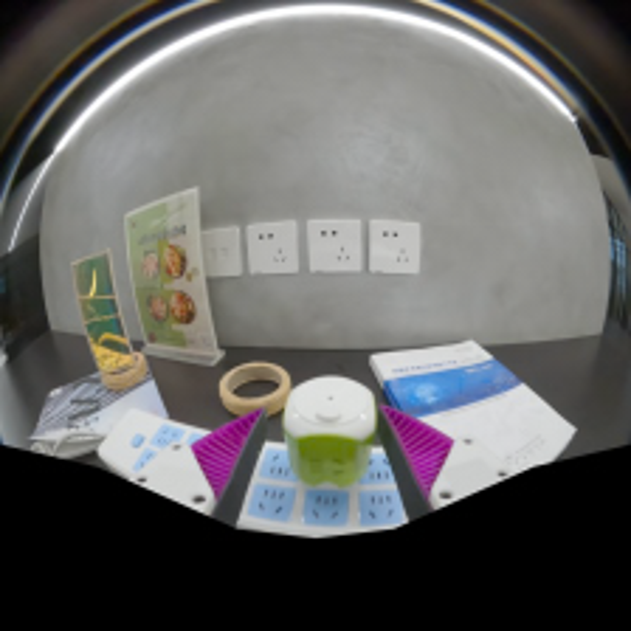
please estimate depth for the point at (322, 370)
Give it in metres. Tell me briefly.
Looking through the camera, the point at (322, 370) is about 0.395 metres away.

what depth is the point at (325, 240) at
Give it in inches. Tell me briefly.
The point at (325, 240) has a depth from the camera of 15.5 inches.

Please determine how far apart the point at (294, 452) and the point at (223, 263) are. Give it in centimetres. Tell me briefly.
The real-world distance between the point at (294, 452) and the point at (223, 263) is approximately 36.8 centimetres.

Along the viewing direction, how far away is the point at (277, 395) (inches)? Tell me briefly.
From where the picture was taken, the point at (277, 395) is about 11.6 inches away.

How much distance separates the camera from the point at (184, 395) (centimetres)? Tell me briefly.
In camera coordinates, the point at (184, 395) has a depth of 32.5 centimetres.

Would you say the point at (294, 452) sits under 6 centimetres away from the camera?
nope

